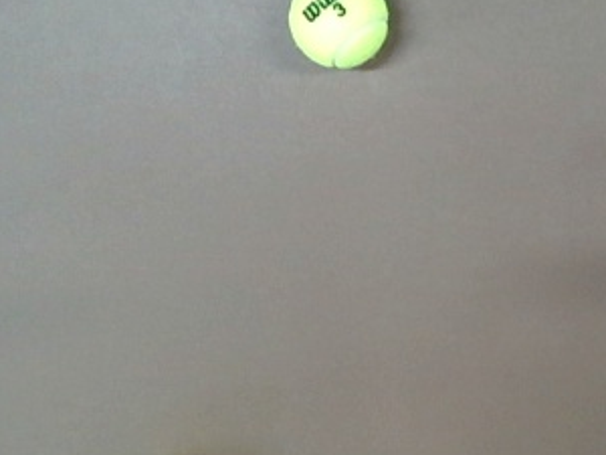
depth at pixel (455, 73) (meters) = 0.58
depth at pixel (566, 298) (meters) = 0.60
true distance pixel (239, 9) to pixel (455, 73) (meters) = 0.17
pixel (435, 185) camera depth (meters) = 0.60
